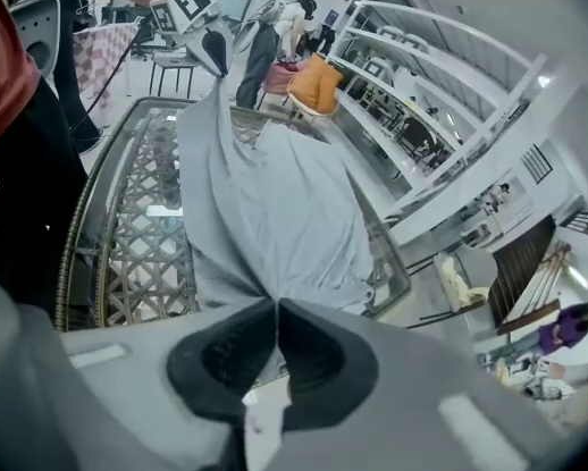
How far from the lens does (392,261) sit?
418 mm

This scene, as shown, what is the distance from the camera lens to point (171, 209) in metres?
0.23

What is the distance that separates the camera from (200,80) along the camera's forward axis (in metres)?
1.68

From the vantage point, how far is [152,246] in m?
0.20

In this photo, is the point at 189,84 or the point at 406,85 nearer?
the point at 189,84

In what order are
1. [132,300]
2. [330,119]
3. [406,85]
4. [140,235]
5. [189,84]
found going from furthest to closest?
[406,85], [330,119], [189,84], [140,235], [132,300]

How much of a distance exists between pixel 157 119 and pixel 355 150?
7.821 feet

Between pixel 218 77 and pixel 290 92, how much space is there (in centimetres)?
150.1

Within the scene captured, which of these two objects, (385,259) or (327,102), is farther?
(327,102)

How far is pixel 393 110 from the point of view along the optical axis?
3013 mm

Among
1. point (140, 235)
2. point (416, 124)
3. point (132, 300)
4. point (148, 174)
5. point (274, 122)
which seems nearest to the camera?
point (132, 300)

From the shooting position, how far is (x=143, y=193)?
212 millimetres

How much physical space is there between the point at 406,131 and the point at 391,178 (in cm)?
64.0

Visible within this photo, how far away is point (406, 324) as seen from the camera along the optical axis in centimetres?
132.1

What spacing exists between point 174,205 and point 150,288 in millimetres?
131

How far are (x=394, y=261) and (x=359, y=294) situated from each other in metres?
0.18

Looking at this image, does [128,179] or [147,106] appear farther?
[147,106]

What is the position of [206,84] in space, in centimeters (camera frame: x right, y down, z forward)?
(-122.3, -212.0, 166.4)

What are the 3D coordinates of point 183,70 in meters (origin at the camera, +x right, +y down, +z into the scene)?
(-1.721, -2.571, 1.617)

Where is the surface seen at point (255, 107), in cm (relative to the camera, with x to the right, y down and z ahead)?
(-50.2, -176.2, 191.7)

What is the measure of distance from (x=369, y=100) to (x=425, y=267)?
3839 mm

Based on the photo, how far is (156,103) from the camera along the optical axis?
28.0 centimetres

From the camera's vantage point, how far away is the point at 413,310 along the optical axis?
143.0 centimetres
